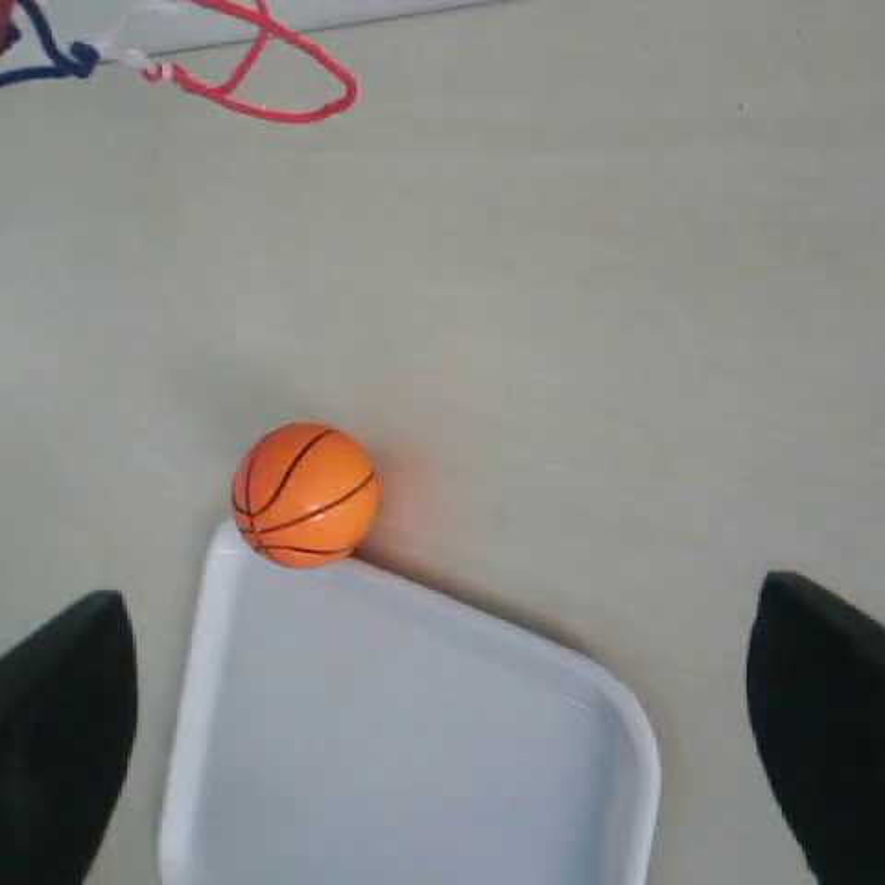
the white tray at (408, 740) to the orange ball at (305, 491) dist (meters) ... 0.107
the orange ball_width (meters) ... 0.055
